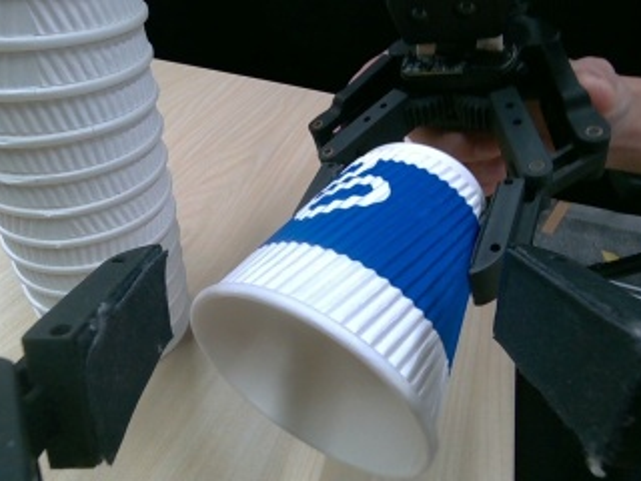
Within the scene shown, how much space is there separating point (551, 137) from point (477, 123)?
2.9cm

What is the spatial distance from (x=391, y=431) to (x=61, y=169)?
137 millimetres

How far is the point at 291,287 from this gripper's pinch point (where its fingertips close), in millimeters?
12

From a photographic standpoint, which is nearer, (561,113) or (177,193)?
(561,113)

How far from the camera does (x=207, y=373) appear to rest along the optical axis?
230 mm

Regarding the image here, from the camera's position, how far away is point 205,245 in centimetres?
31.0

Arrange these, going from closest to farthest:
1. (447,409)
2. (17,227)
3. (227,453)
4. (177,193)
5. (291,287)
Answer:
(291,287) → (17,227) → (227,453) → (447,409) → (177,193)

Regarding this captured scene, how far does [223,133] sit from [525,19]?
0.318 metres

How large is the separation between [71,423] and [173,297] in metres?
0.164

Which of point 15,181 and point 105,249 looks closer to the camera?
point 15,181

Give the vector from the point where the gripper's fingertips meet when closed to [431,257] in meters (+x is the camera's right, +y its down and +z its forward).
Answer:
(0.029, -0.003, 0.011)

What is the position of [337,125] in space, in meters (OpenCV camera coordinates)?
(0.008, -0.054, 0.207)

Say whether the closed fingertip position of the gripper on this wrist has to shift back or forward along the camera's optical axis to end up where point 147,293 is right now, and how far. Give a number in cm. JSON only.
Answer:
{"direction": "back", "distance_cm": 2.9}

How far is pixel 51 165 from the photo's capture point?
5.73 inches

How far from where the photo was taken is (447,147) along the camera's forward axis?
20.5 centimetres

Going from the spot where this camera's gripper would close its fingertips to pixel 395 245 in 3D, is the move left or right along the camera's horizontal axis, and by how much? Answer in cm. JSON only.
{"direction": "right", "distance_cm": 1.9}

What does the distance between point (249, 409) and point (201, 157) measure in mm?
260

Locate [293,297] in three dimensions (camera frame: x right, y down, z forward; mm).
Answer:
(-7, 14, 104)

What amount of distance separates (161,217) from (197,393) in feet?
0.309

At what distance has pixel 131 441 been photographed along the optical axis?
19.8 cm

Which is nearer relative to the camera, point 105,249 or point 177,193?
point 105,249

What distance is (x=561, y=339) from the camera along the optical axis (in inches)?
2.77

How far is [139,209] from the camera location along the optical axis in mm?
178

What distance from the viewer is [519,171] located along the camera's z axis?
153mm

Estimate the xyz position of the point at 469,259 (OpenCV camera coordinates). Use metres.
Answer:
(0.046, 0.006, 0.139)

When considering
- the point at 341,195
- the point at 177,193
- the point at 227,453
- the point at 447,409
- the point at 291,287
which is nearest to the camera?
the point at 291,287

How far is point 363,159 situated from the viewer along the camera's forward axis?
0.151 meters
